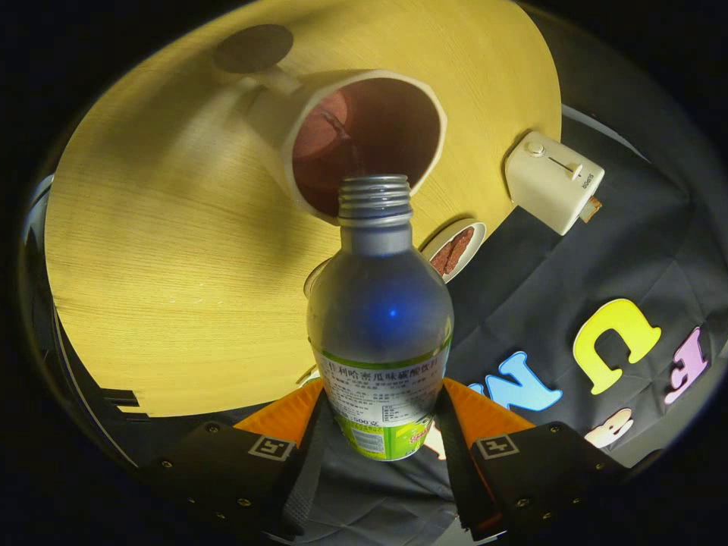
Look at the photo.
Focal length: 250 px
the spot at (408, 382) depth: 3 inches.
estimated depth of the bottle at pixel (380, 318): 3 inches.
the small dish at pixel (457, 246) depth: 19 inches.
the small dish at pixel (457, 246) → the bottle at pixel (380, 318) length: 18 inches.
